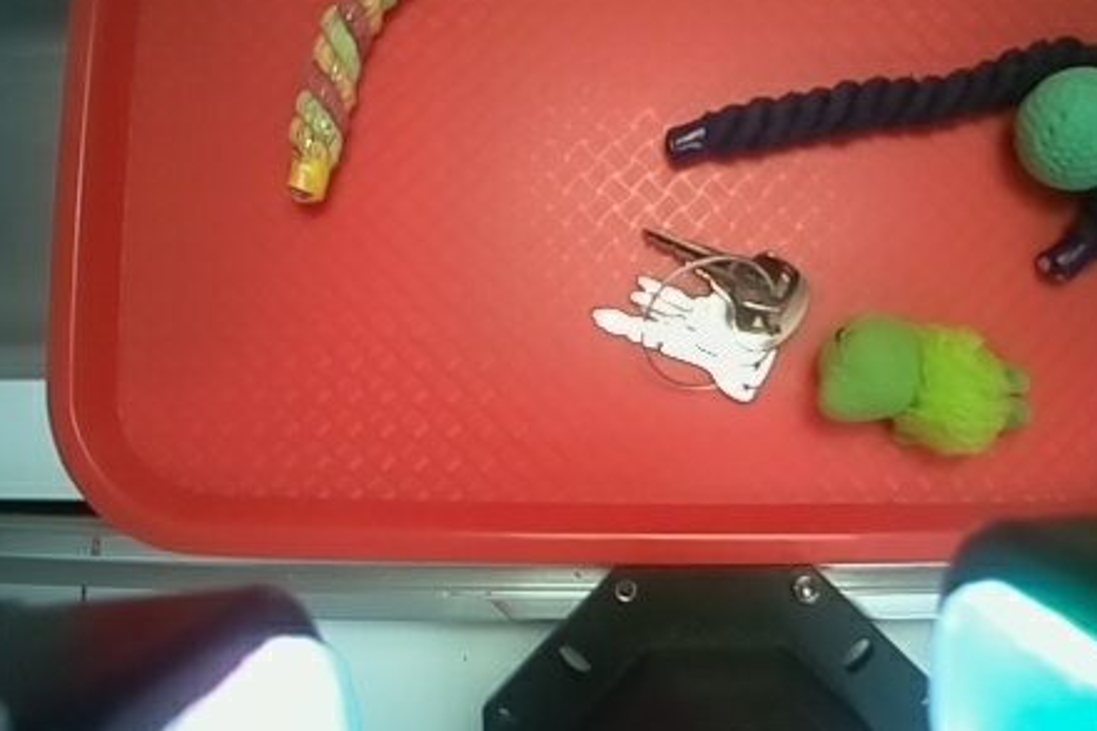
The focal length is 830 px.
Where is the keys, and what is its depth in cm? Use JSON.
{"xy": [711, 323], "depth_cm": 28.0}
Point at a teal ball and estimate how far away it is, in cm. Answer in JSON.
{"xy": [1078, 128], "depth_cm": 25.3}
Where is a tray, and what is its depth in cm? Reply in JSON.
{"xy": [115, 243], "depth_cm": 28.2}
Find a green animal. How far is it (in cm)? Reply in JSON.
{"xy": [921, 385], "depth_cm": 25.7}
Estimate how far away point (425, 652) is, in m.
0.278
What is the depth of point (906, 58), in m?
0.289
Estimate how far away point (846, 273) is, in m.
0.285
